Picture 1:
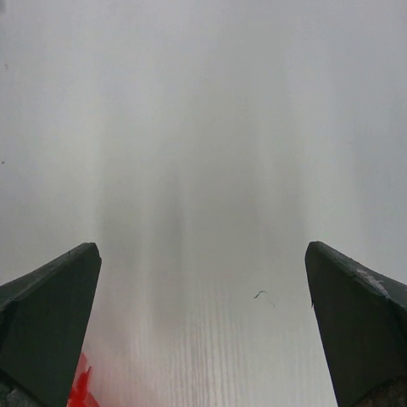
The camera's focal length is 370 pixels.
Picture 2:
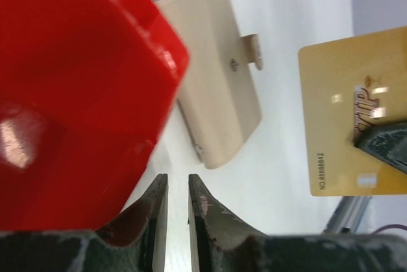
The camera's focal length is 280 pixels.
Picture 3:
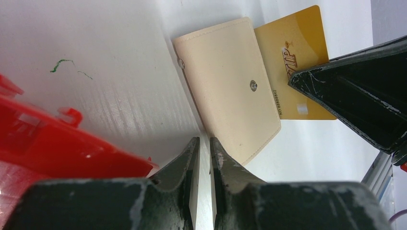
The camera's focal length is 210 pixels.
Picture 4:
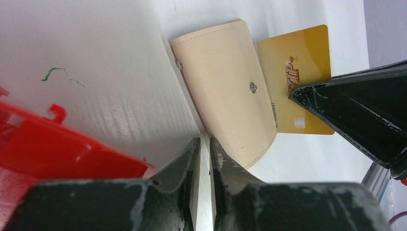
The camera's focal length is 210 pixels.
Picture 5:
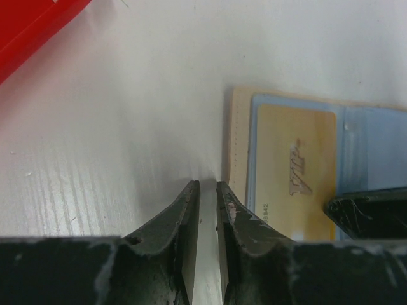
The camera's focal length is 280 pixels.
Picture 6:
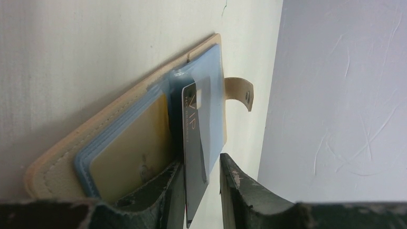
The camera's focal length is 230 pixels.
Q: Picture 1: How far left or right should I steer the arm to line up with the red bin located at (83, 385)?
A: left by 3.0 in
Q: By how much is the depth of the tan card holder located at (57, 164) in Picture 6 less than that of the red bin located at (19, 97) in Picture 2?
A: 1.5 in
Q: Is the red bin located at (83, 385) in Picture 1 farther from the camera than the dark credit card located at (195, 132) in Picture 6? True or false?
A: true
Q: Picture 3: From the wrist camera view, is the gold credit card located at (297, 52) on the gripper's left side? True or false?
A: false
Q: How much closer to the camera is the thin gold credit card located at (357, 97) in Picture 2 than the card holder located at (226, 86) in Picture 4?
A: 1.0 in
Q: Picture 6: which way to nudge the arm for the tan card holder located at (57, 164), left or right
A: left
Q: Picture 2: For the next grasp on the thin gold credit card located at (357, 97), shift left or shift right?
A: right
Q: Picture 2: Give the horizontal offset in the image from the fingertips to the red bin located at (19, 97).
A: left by 2.5 in
